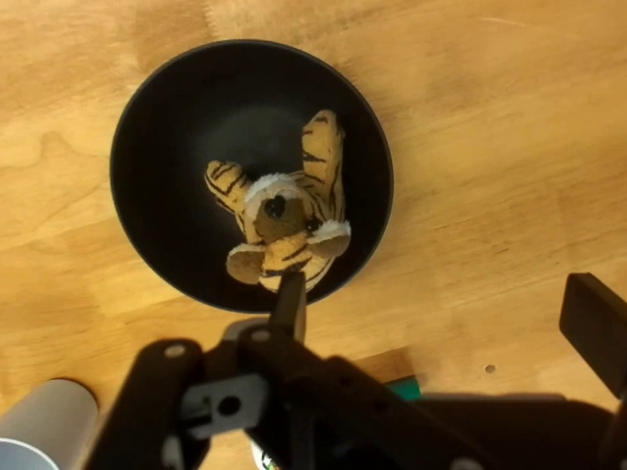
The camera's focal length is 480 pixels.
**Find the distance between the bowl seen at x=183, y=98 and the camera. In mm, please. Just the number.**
314

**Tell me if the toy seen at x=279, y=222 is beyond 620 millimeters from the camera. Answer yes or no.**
no

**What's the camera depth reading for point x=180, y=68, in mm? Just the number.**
287

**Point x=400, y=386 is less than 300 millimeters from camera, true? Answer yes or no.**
no

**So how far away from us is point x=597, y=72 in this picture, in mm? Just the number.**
328

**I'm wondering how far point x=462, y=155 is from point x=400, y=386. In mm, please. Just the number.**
203

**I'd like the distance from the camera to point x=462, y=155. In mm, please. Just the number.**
350

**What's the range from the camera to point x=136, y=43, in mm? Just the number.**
331

